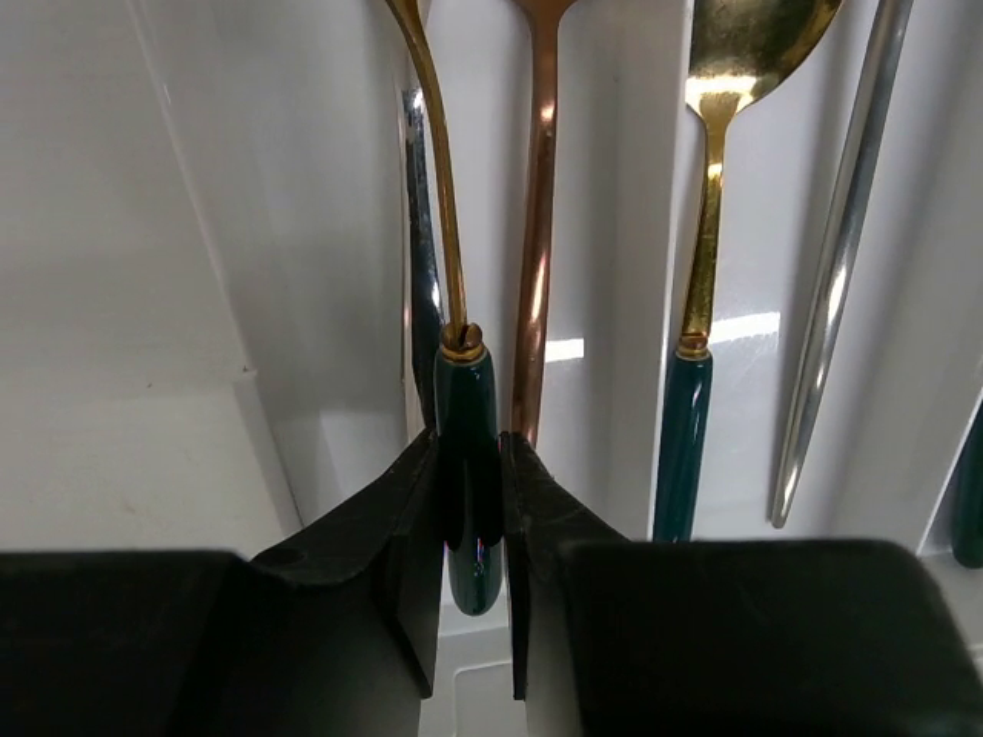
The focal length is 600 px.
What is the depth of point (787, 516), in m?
0.19
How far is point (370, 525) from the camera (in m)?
0.09
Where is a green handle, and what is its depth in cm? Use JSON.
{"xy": [691, 376], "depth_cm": 15.3}
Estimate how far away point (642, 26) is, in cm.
11.5
